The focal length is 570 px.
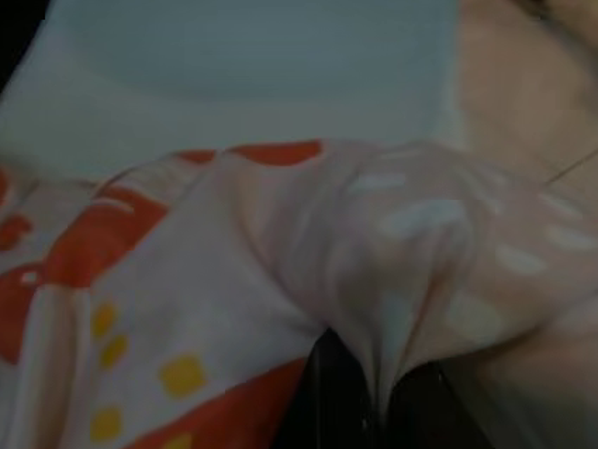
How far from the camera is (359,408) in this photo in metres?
0.08

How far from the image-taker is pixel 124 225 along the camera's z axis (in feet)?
0.50

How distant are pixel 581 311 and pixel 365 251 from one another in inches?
1.64

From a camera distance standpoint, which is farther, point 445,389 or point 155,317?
point 155,317

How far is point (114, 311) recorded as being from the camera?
12.9 cm

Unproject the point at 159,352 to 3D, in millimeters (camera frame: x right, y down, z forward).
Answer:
(-28, 26, 113)

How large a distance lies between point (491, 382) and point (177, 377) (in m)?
0.06

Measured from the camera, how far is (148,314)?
0.12 m

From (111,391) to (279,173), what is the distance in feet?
0.21

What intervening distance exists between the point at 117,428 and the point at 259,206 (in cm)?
5.9

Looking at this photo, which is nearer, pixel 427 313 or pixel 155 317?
pixel 427 313

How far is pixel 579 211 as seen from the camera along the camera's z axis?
0.12 meters

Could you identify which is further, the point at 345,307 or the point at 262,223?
the point at 262,223

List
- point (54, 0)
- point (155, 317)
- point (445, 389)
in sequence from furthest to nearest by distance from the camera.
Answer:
point (54, 0), point (155, 317), point (445, 389)

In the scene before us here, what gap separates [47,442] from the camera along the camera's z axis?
4.35 inches

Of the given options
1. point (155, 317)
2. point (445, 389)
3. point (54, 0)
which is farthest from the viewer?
point (54, 0)

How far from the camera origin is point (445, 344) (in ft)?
0.28

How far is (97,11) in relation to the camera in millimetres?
466

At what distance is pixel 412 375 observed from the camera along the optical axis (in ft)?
0.26

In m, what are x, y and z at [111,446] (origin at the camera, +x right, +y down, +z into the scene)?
(-0.034, 0.041, 0.103)

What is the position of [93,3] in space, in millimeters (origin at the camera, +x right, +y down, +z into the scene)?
(-162, -174, 463)
